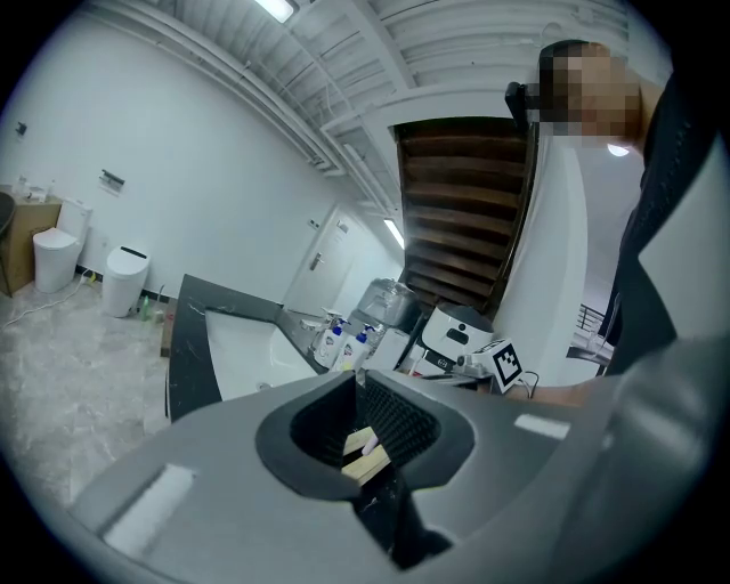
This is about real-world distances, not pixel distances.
The straight-line distance between the spot at 439,253 and the spot at 281,316 is 2.02 metres.
The distance between the lens and the spot at 281,316 is 0.78 metres.
The spot at 293,224 sits 2.32 metres from the camera.
